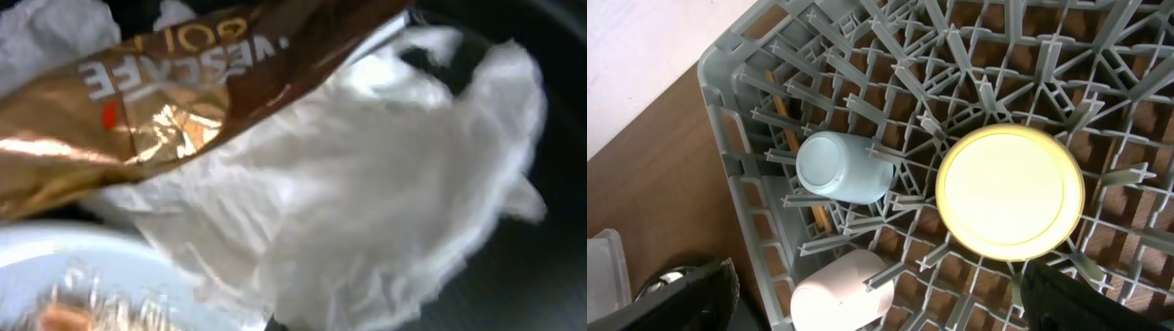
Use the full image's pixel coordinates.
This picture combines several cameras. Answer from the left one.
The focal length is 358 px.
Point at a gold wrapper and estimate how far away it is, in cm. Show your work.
Location: (156, 101)
Edges: (150, 33), (197, 156)
Apparent size = √((197 − 150)² + (156 − 33)²) = 132 px
True size ≈ 4.4 cm
Depth = focal length × true size ÷ apparent size = 358 × 4.4 ÷ 132 = 11.9 cm
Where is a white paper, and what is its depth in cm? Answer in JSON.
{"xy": [386, 215], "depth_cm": 13.4}
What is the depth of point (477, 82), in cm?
13.3
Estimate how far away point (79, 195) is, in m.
0.125
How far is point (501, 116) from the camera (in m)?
0.133
